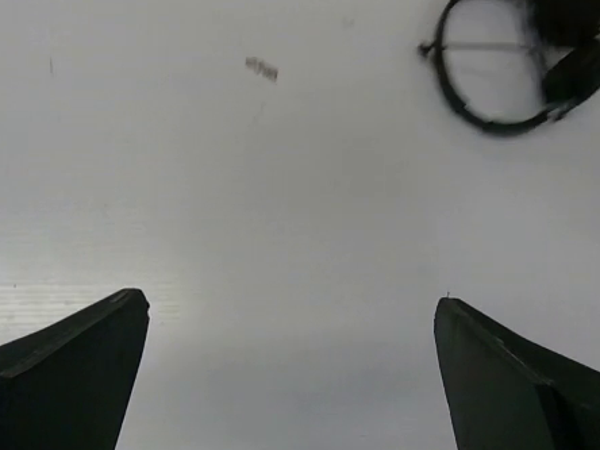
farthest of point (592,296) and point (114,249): Point (592,296).
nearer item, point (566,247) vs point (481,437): Point (481,437).
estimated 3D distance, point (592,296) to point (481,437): 474 mm.
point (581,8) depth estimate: 508 mm.
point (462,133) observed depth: 512 mm.
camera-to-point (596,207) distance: 531 mm.
